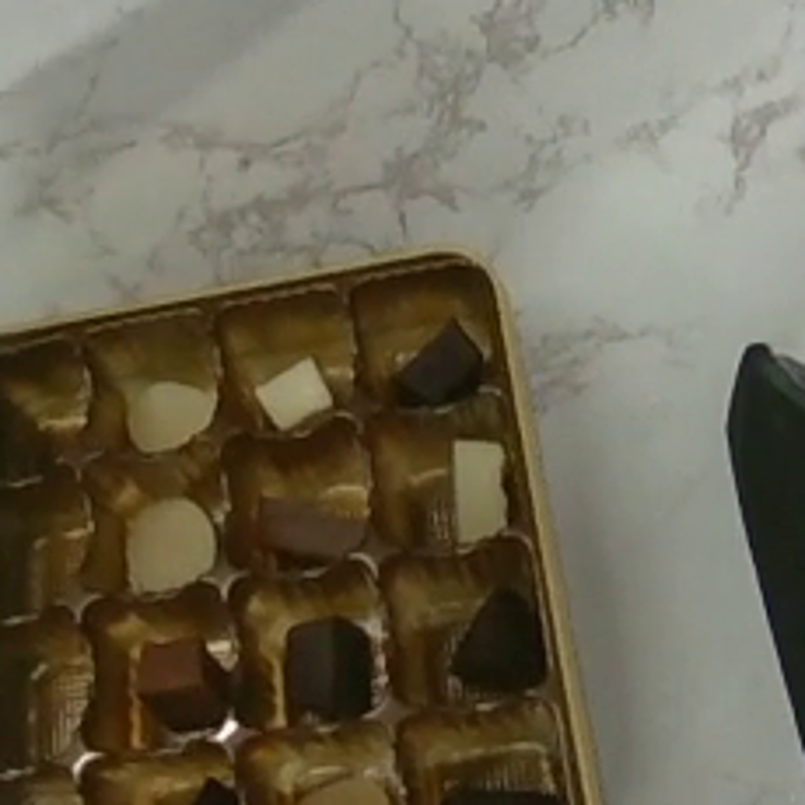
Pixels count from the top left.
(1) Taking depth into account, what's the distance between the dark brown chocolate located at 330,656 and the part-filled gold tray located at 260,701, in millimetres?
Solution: 24
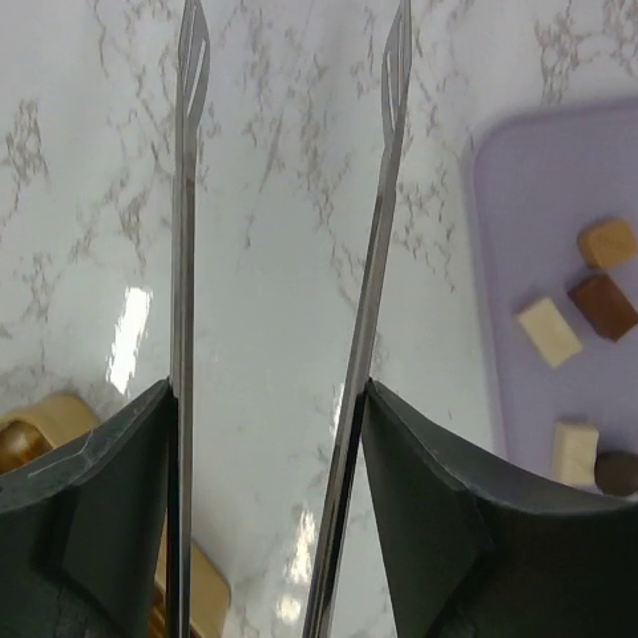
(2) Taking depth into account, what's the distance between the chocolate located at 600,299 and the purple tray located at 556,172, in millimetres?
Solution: 79
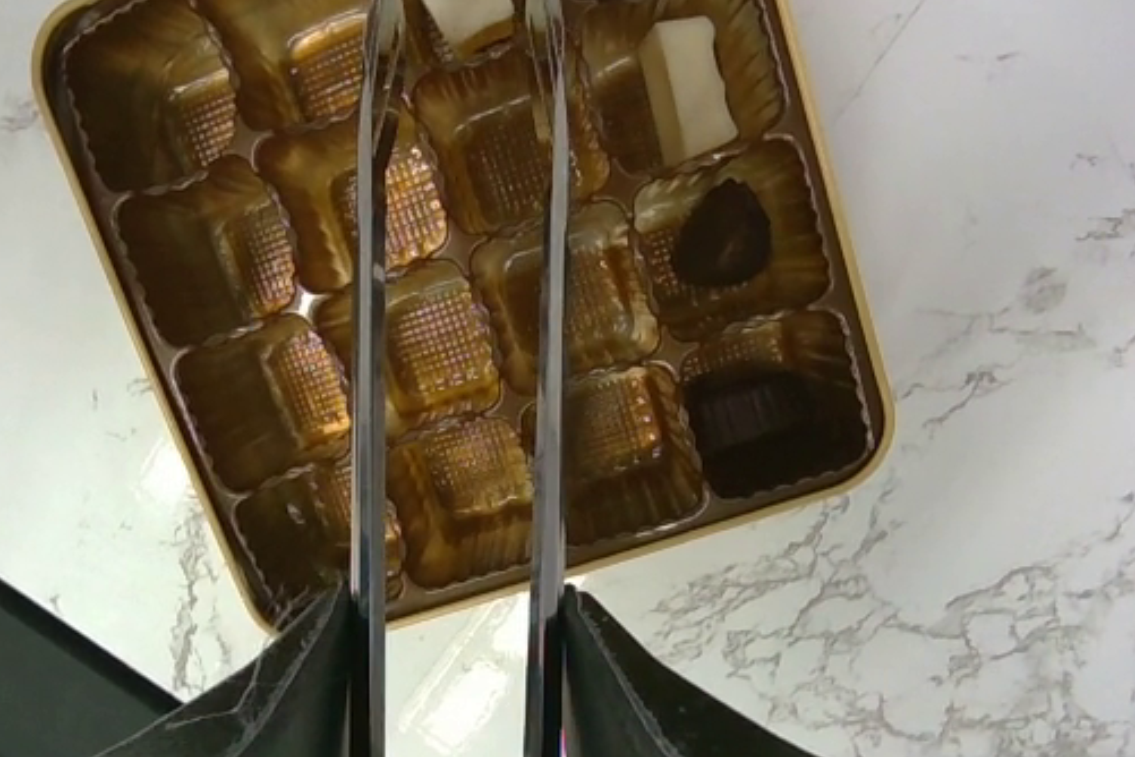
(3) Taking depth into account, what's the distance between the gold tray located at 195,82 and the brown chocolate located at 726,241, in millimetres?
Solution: 158
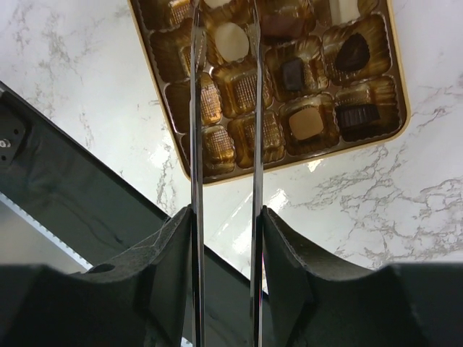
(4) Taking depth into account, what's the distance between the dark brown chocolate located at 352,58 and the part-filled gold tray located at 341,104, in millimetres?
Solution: 38
